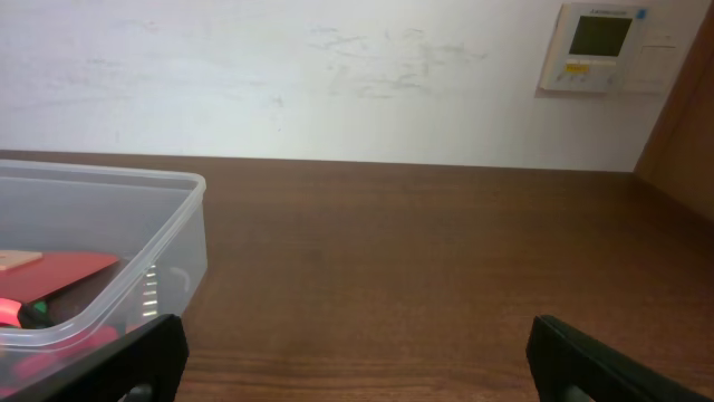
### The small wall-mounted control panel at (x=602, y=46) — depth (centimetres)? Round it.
Around 57 centimetres.

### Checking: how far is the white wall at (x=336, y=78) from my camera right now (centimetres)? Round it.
The camera is 58 centimetres from the white wall at (x=336, y=78).

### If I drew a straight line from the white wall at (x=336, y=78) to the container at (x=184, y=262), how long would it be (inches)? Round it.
My estimate is 15 inches.

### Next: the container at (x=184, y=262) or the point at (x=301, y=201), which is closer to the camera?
The container at (x=184, y=262) is closer to the camera.

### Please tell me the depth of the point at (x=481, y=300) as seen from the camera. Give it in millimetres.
About 353 millimetres.

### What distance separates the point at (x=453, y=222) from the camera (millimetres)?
Its depth is about 479 millimetres.

